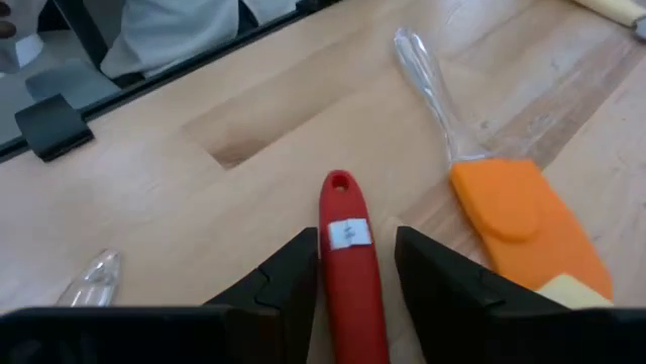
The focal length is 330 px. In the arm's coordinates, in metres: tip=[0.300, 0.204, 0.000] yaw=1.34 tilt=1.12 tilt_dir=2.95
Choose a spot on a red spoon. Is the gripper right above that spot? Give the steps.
Red spoon: at (351, 265)
Spot straight below the gripper: (355, 239)
Offset right in the image ≈ -0.002 m
Offset up in the image ≈ -0.014 m
Image right, in the arm's axes = (cos(yaw), sin(yaw)) = (cos(1.34), sin(1.34)) = (0.229, 0.973)
Image up, in the arm's axes = (-sin(yaw), cos(yaw)) = (-0.973, 0.229)
Move = offset right × image right + offset up × image up = -0.002 × (0.229, 0.973) + (-0.014) × (-0.973, 0.229) = (0.013, -0.005) m
Goal = tip + move = (0.300, 0.204) + (0.013, -0.005) = (0.313, 0.199) m
Distance to move = √(0.013² + (-0.005)²) = 0.014 m
Lined up (within 0.02 m)? 0.014 < 0.02, so yes
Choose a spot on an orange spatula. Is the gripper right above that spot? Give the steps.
Orange spatula: at (525, 218)
Spot straight below the gripper: (355, 239)
Offset right in the image ≈ 0.057 m
Offset up in the image ≈ 0.004 m
Image right, in the arm's axes = (cos(yaw), sin(yaw)) = (cos(1.34), sin(1.34)) = (0.229, 0.973)
Image up, in the arm's axes = (-sin(yaw), cos(yaw)) = (-0.973, 0.229)
Move = offset right × image right + offset up × image up = 0.057 × (0.229, 0.973) + 0.004 × (-0.973, 0.229) = (0.009, 0.056) m
Goal = tip + move = (0.300, 0.204) + (0.009, 0.056) = (0.309, 0.260) m
Distance to move = √(0.009² + 0.056²) = 0.057 m
Lined up (within 0.02 m)? 0.057 ≥ 0.02, so no
